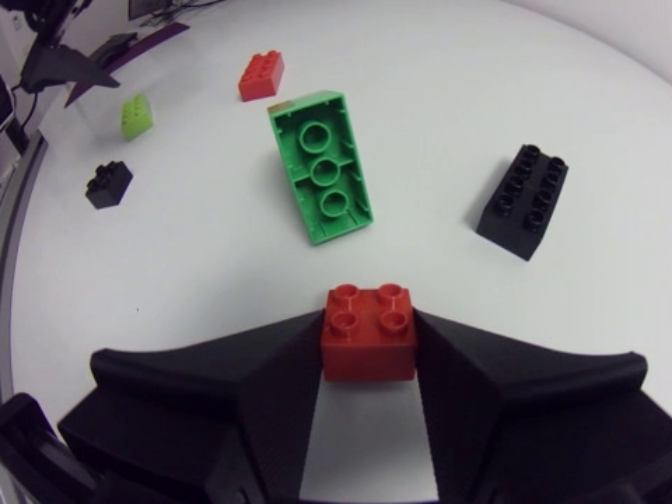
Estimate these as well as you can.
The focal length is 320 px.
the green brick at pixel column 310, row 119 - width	1.3in.
